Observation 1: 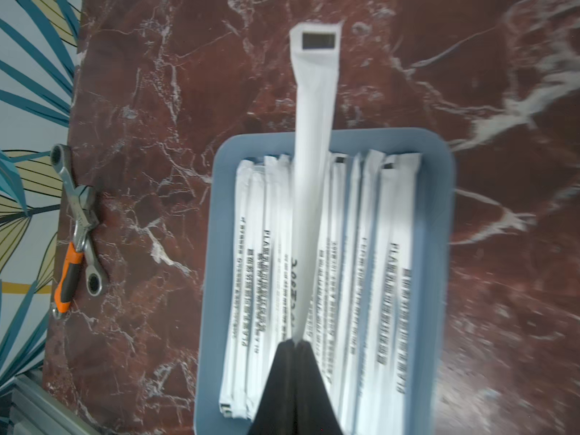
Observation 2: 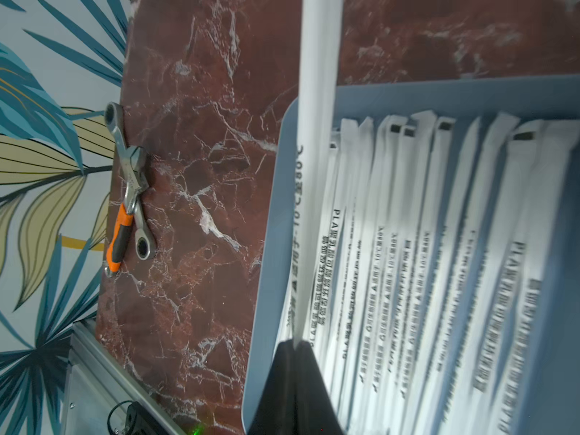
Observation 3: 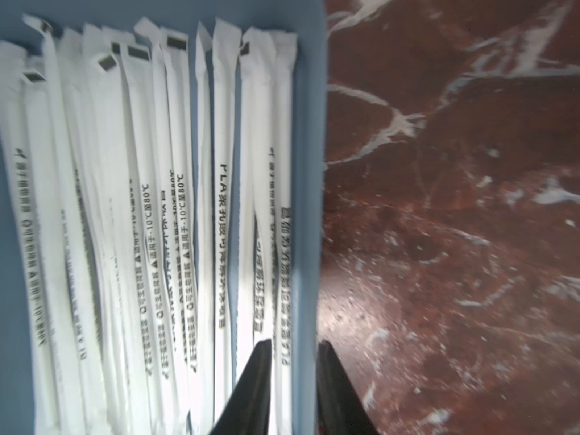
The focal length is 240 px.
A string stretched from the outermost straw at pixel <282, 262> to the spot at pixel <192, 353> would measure 7.4 centimeters.
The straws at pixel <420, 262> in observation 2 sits 16.8 centimeters from the camera.
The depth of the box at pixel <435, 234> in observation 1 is 18.7 centimeters.
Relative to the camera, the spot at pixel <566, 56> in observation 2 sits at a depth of 13.5 centimeters.
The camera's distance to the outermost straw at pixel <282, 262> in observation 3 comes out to 14.7 centimeters.
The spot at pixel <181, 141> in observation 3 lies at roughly 13.2 centimeters from the camera.
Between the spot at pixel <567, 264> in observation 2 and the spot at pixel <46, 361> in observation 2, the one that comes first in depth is the spot at pixel <567, 264> in observation 2.
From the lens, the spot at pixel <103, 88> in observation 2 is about 43.2 centimeters away.
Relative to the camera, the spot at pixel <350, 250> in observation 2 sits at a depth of 19.0 centimeters.
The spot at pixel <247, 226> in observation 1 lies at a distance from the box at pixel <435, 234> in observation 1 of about 16.4 centimeters.
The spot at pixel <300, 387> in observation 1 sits 7.0 centimeters from the camera.
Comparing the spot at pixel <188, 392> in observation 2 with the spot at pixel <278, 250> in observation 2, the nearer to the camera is the spot at pixel <278, 250> in observation 2.
